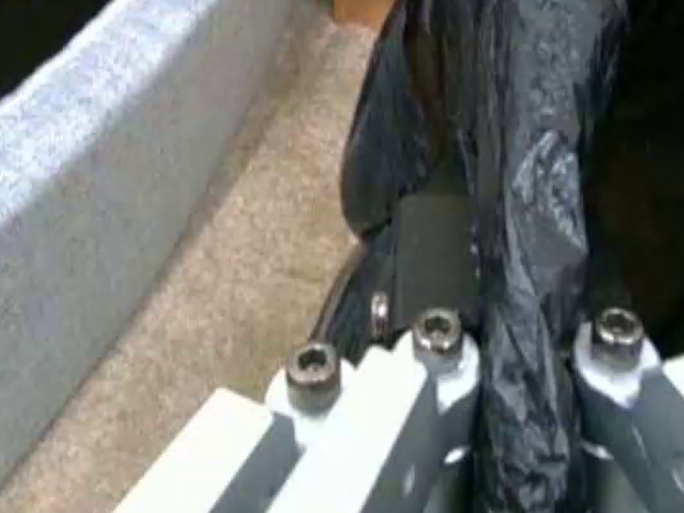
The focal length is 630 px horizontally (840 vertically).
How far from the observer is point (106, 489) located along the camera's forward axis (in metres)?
0.471

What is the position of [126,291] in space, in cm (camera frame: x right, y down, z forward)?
(-16.2, 1.9, 51.1)

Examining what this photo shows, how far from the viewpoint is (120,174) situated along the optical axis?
437mm

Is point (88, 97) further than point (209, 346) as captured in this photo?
No

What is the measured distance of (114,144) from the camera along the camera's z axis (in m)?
0.416

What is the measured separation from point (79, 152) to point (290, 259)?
0.214 meters

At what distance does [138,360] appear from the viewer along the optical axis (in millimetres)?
519

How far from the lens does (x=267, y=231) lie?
58.3cm

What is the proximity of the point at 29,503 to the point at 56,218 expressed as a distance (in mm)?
162

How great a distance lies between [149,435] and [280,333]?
0.363 feet

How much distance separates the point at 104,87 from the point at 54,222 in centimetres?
6.8

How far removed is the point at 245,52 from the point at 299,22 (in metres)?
0.186

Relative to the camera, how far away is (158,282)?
55.5 cm

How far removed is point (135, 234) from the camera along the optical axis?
48.9cm

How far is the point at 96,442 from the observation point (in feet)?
1.597

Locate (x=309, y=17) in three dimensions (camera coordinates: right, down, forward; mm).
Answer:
(-37, -213, 743)

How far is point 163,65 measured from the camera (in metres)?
0.436

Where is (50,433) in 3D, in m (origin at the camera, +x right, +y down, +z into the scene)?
(-0.206, 0.093, 0.491)

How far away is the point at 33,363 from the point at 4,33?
16.1 centimetres
